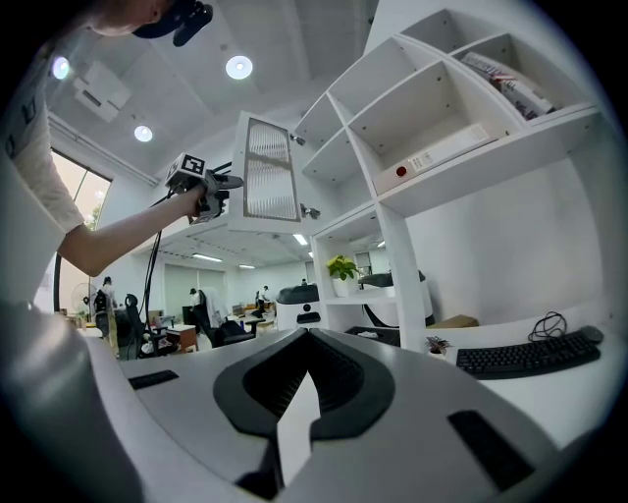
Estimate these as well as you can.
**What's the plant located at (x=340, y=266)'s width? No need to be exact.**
4 inches

